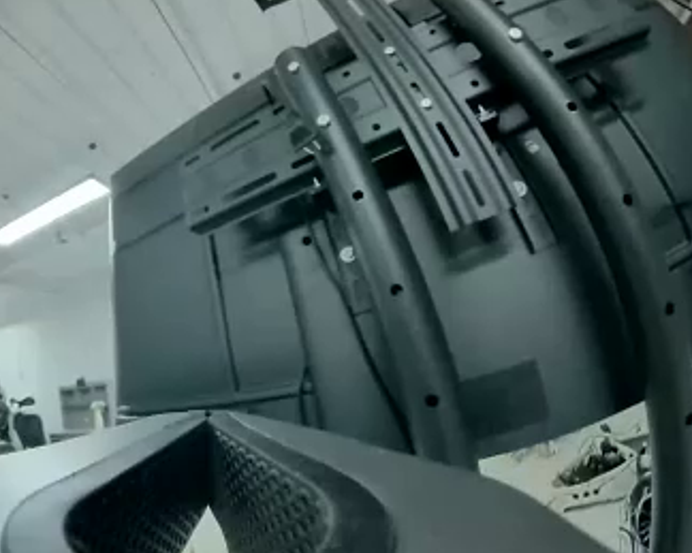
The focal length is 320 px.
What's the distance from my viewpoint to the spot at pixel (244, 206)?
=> About 38.8 cm.
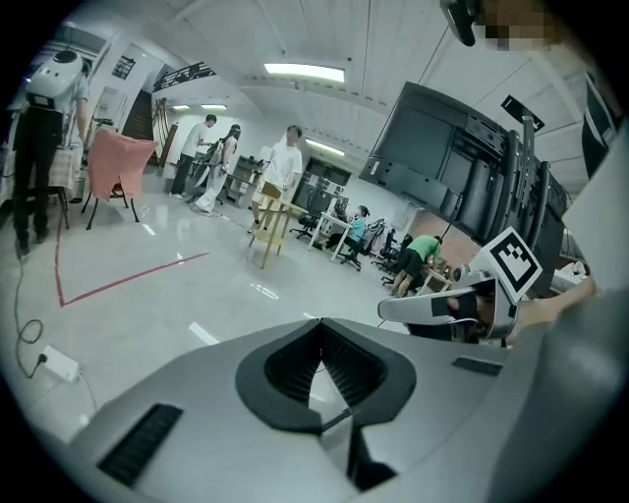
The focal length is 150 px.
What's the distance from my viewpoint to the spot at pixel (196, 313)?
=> About 69.1 cm.
